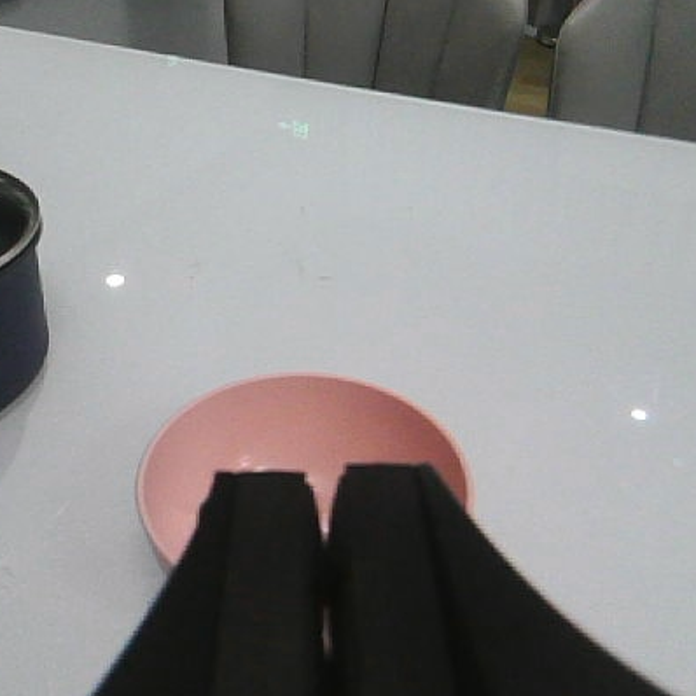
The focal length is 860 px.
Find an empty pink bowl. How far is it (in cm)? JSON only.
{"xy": [301, 443], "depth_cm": 40.6}
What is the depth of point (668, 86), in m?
1.20
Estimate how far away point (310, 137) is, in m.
0.82
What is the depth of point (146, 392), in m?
0.48
